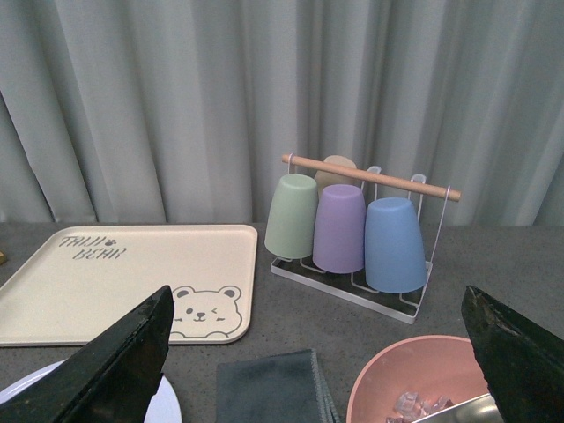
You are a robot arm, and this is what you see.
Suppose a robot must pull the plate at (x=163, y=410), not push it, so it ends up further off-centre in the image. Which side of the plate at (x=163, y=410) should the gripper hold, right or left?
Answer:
Left.
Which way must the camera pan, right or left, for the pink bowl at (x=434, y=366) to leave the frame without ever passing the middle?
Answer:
Left.
